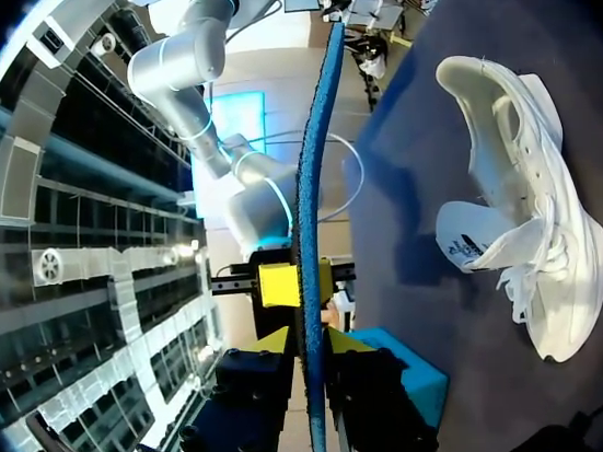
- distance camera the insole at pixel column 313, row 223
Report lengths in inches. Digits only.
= 3.2
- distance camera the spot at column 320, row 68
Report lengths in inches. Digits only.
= 89.6
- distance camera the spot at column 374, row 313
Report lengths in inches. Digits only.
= 27.1
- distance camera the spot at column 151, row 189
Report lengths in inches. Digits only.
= 162.0
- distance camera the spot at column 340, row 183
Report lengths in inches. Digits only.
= 84.6
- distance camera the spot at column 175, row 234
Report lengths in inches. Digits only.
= 199.6
